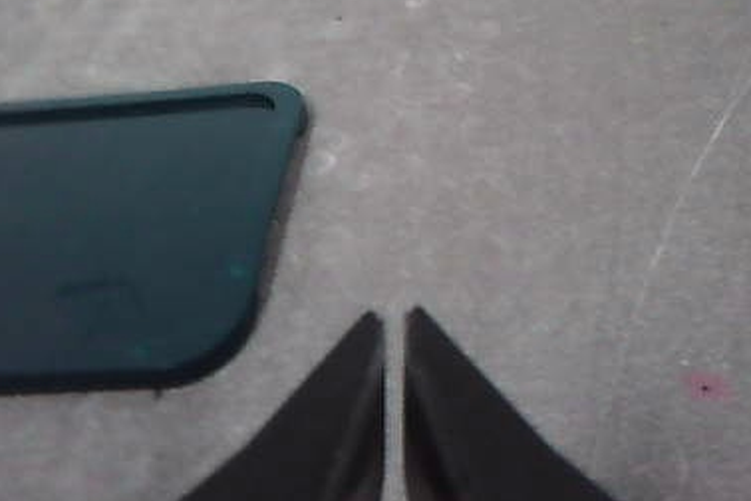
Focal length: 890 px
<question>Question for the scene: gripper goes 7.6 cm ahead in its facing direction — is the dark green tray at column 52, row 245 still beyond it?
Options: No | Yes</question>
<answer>Yes</answer>
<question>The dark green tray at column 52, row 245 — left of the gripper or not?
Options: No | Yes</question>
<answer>Yes</answer>
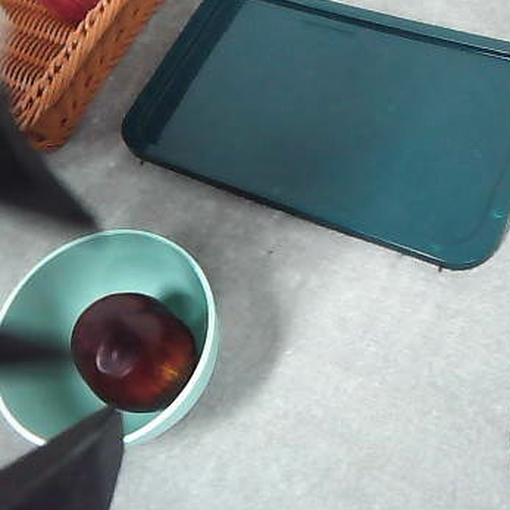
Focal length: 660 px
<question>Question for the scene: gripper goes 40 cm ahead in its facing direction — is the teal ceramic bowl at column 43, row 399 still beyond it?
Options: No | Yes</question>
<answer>No</answer>
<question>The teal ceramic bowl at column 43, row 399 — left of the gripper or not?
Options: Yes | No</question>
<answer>Yes</answer>
